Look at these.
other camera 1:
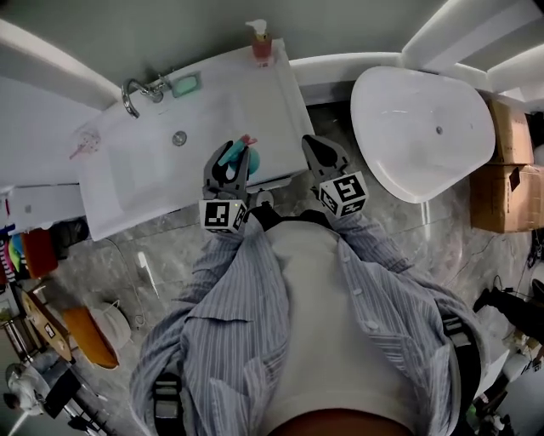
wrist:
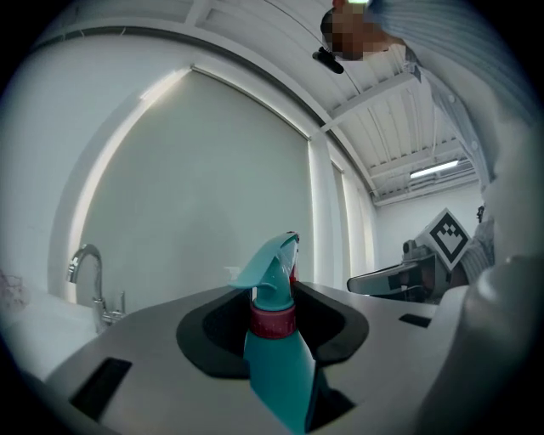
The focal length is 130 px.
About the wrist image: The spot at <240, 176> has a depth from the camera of 781 millimeters.
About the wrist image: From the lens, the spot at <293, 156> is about 1222 millimeters away.
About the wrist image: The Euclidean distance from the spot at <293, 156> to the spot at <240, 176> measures 709 millimeters.
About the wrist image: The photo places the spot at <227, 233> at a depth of 658 millimeters.
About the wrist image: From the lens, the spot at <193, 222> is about 556 millimeters away.
